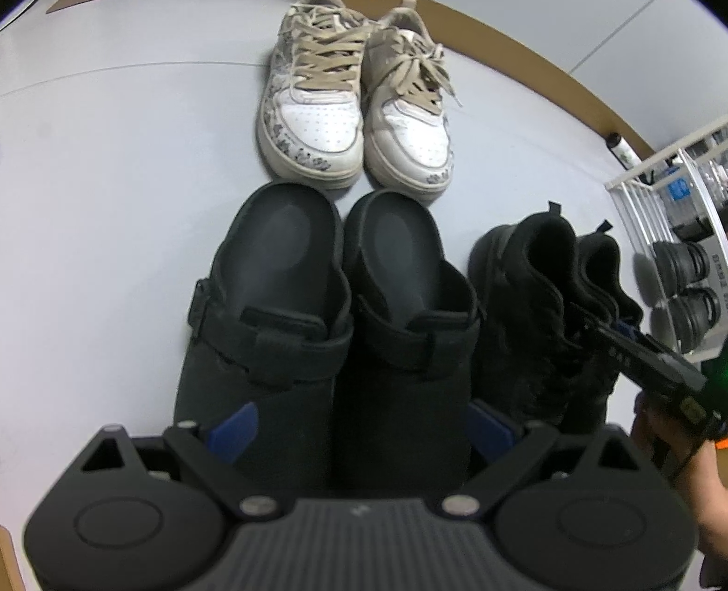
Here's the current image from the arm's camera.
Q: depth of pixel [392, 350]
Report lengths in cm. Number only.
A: 21.1
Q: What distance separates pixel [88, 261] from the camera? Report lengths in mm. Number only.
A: 236
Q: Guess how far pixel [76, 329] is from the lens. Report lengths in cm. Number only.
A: 21.7
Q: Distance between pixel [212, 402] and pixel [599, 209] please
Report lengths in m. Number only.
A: 0.709
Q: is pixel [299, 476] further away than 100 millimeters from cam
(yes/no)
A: Yes.
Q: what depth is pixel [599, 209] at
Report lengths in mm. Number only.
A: 555
